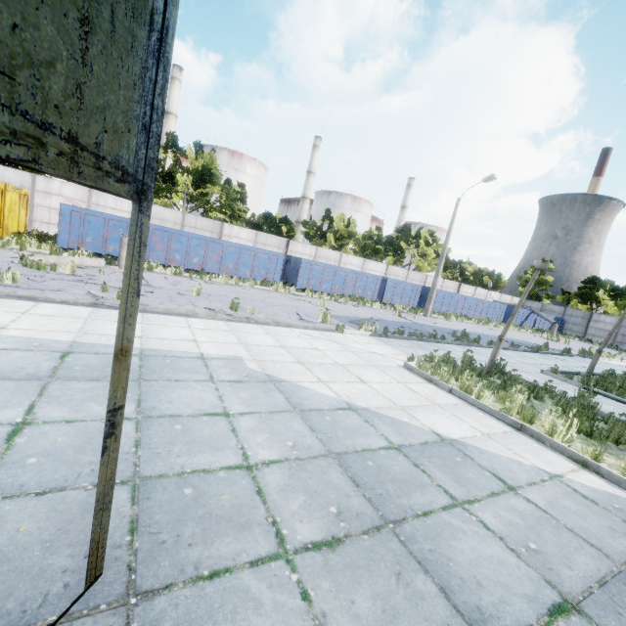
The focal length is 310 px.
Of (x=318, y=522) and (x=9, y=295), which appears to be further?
(x=9, y=295)

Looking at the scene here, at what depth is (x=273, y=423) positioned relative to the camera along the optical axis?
405 cm

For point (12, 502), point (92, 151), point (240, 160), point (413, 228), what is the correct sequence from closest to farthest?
point (92, 151) → point (12, 502) → point (240, 160) → point (413, 228)

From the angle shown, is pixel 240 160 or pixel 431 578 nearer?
pixel 431 578

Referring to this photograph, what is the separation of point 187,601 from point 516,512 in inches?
131

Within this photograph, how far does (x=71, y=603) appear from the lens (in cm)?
161

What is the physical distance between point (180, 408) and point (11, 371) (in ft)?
7.07

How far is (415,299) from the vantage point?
27.0 metres

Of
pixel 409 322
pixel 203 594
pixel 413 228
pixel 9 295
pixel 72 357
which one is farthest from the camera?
pixel 413 228

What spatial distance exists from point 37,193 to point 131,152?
25622 millimetres

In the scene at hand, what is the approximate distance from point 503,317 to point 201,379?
36.2m

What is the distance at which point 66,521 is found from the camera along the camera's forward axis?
2174 millimetres

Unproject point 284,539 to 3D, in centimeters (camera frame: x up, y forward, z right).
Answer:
(-175, 241, -22)

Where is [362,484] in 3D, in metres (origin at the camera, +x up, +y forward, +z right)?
(-1.78, 3.24, 0.51)

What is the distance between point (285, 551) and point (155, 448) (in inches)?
63.8

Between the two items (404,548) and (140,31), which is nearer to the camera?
(140,31)

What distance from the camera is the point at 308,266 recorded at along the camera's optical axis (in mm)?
21641

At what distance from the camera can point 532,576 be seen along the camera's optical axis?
258 cm

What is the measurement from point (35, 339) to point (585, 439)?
32.0 feet

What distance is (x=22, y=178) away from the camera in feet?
62.8

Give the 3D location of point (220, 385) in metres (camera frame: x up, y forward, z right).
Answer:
(-1.11, 4.77, -1.41)

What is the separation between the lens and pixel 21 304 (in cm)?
642

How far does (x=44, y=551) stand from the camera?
1.96m
